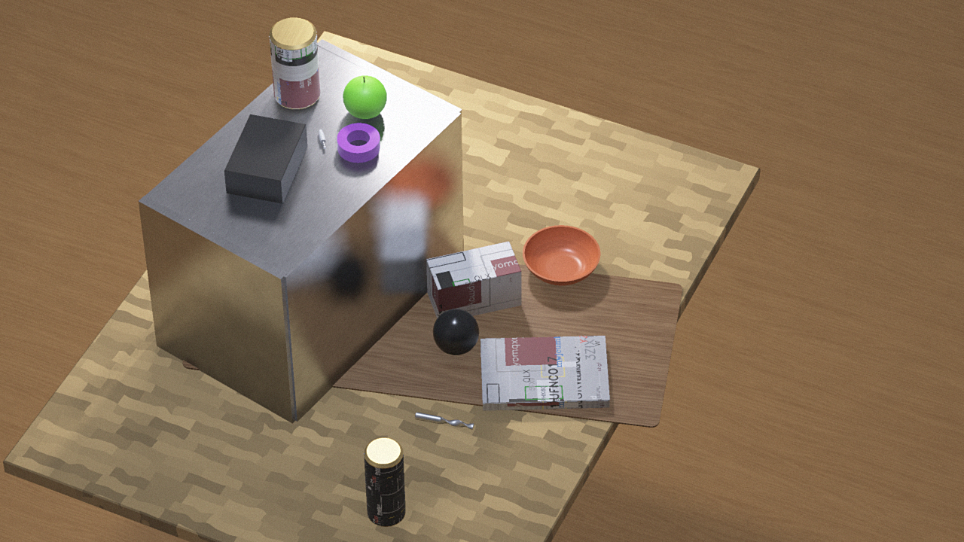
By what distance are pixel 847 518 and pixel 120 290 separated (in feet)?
4.56

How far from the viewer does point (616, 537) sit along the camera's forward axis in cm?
517.5

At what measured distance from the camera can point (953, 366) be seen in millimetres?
5436

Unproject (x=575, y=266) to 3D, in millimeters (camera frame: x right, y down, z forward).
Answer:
(138, -6, 4512)

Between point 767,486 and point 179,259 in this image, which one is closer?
point 179,259

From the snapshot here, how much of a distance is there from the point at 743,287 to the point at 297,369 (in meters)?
1.52

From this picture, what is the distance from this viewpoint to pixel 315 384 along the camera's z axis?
4313 mm

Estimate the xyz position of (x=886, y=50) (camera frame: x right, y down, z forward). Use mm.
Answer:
(794, -433, 6005)

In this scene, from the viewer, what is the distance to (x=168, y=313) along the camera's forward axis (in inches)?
170.91

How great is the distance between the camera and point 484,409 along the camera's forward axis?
4.33 m

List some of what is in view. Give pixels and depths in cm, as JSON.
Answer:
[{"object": "box", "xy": [475, 280], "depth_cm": 440.0}]

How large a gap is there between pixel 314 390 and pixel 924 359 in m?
1.52

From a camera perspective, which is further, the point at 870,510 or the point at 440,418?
the point at 870,510

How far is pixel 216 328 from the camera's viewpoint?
4.28m

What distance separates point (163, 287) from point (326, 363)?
25.4 cm

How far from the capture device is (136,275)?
5.60 metres

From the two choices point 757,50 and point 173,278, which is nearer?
point 173,278

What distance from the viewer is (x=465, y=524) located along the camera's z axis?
164.93 inches
